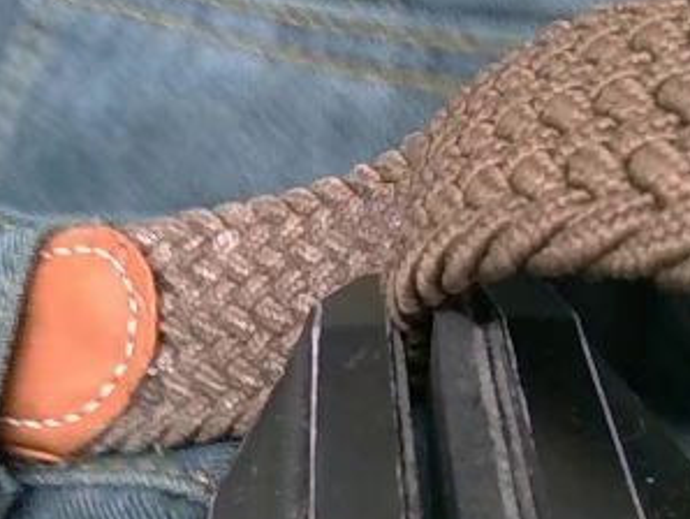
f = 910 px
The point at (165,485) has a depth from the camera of 11 centimeters.
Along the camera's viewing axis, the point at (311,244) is 11 centimeters out.
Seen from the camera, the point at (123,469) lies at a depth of 11 centimeters.
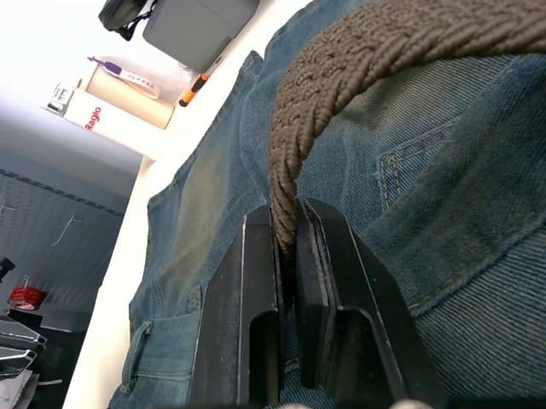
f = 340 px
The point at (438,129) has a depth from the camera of 13 centimeters.
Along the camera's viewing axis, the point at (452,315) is 9 centimeters out.
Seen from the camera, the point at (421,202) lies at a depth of 11 centimeters.
